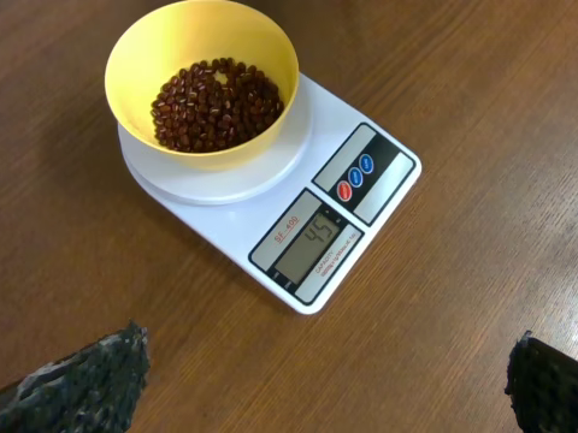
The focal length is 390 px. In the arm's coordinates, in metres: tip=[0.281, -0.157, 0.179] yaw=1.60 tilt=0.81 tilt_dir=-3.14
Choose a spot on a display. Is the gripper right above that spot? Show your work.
Display: pixel (316, 238)
Spot straight below the gripper: (324, 359)
Offset right in the image ≈ -0.007 m
Offset up in the image ≈ 0.082 m
Image right, in the arm's axes = (cos(yaw), sin(yaw)) = (cos(1.60), sin(1.60)) = (-0.029, 1.000)
Image up, in the arm's axes = (-sin(yaw), cos(yaw)) = (-1.000, -0.029)
Move = offset right * image right + offset up * image up = -0.007 * (-0.029, 1.000) + 0.082 * (-1.000, -0.029) = (-0.082, -0.009) m
Goal = tip + move = (0.281, -0.157) + (-0.082, -0.009) = (0.199, -0.166) m
Length of the move = sqrt((-0.082)^2 + (-0.009)^2) = 0.082 m
Lined up (within 0.02 m)? 0.082 >= 0.02, so no
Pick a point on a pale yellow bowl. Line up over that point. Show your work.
Pale yellow bowl: pixel (195, 30)
Spot straight below the gripper: (324, 359)
Offset right in the image ≈ -0.096 m
Offset up in the image ≈ 0.220 m
Image right, in the arm's axes = (cos(yaw), sin(yaw)) = (cos(1.60), sin(1.60)) = (-0.029, 1.000)
Image up, in the arm's axes = (-sin(yaw), cos(yaw)) = (-1.000, -0.029)
Move = offset right * image right + offset up * image up = -0.096 * (-0.029, 1.000) + 0.220 * (-1.000, -0.029) = (-0.217, -0.102) m
Goal = tip + move = (0.281, -0.157) + (-0.217, -0.102) = (0.064, -0.259) m
Length of the move = sqrt((-0.217)^2 + (-0.102)^2) = 0.240 m
Lined up before the move (within 0.02 m)? 0.240 >= 0.02, so no
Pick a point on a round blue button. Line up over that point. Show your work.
Round blue button: pixel (366, 162)
Spot straight below the gripper: (324, 359)
Offset right in the image ≈ 0.031 m
Offset up in the image ≈ 0.144 m
Image right, in the arm's axes = (cos(yaw), sin(yaw)) = (cos(1.60), sin(1.60)) = (-0.029, 1.000)
Image up, in the arm's axes = (-sin(yaw), cos(yaw)) = (-1.000, -0.029)
Move = offset right * image right + offset up * image up = 0.031 * (-0.029, 1.000) + 0.144 * (-1.000, -0.029) = (-0.145, 0.027) m
Goal = tip + move = (0.281, -0.157) + (-0.145, 0.027) = (0.136, -0.130) m
Length of the move = sqrt((-0.145)^2 + 0.027^2) = 0.147 m
Lined up before the move (within 0.02 m)? 0.147 >= 0.02, so no
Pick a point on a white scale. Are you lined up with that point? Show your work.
White scale: pixel (292, 212)
Spot straight below the gripper: (324, 359)
Offset right in the image ≈ -0.025 m
Offset up in the image ≈ 0.101 m
Image right, in the arm's axes = (cos(yaw), sin(yaw)) = (cos(1.60), sin(1.60)) = (-0.029, 1.000)
Image up, in the arm's axes = (-sin(yaw), cos(yaw)) = (-1.000, -0.029)
Move = offset right * image right + offset up * image up = -0.025 * (-0.029, 1.000) + 0.101 * (-1.000, -0.029) = (-0.100, -0.028) m
Goal = tip + move = (0.281, -0.157) + (-0.100, -0.028) = (0.181, -0.185) m
Length of the move = sqrt((-0.100)^2 + (-0.028)^2) = 0.104 m
Lined up (within 0.02 m)? 0.104 >= 0.02, so no
